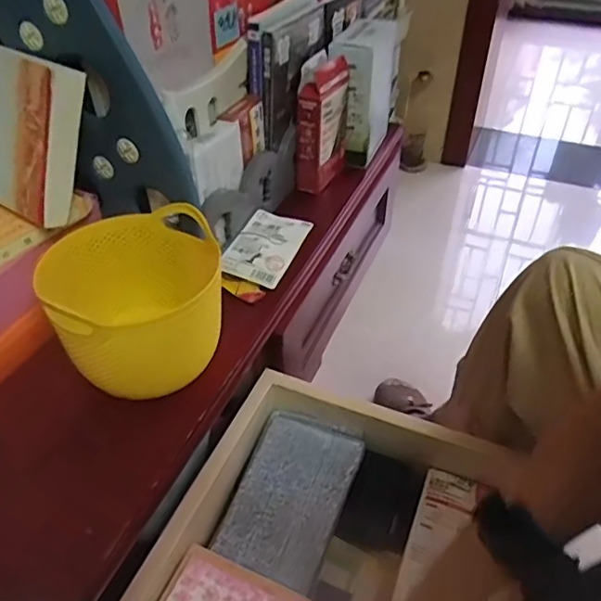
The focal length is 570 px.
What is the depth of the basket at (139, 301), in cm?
58.1
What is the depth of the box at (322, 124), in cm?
85.4
